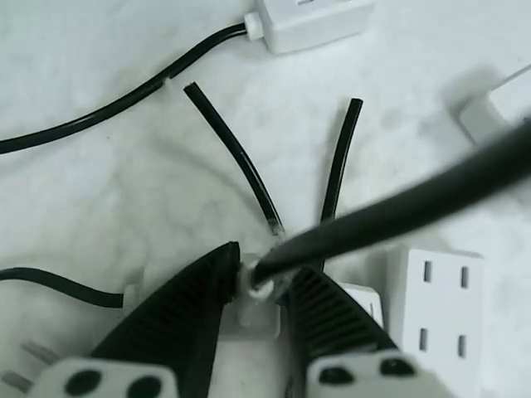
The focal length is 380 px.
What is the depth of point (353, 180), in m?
0.157
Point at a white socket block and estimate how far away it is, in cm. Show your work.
Position in the image: (433, 318)
Edges: (385, 321), (481, 324)
Size in the image = √((481 − 385)² + (324 − 321)²) = 96 px
True size ≈ 3.1 cm
Depth = focal length × true size / size in the image = 380 × 3.1 / 96 = 12.3 cm
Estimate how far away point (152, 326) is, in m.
0.090
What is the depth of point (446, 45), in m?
0.167
